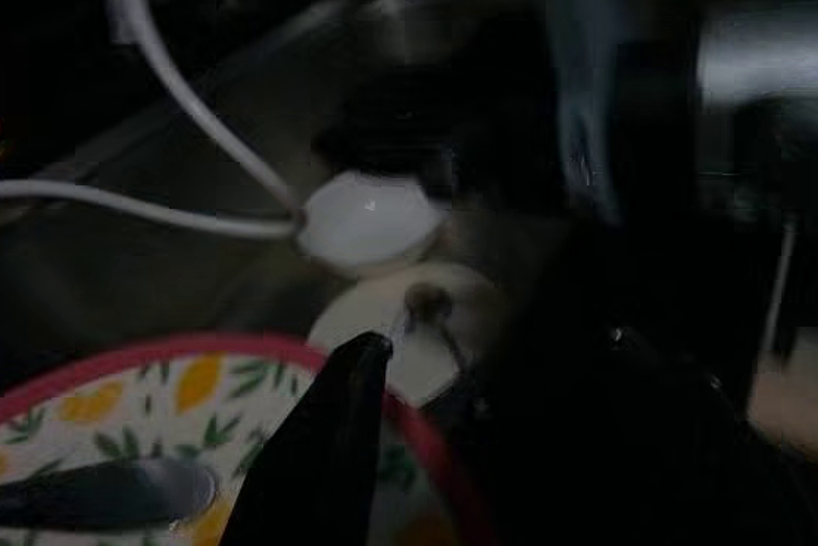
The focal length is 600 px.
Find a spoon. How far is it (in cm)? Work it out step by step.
Location: (84, 489)
Endpoints: (96, 463), (99, 531)
Apparent size = sqrt((99 - 96)^2 + (531 - 463)^2) = 68 px
True size: about 1.8 cm
Depth = focal length * true size / apparent size = 600 * 1.8 / 68 = 15.9 cm
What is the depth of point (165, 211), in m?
0.442
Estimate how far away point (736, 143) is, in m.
0.153
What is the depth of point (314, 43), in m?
0.587
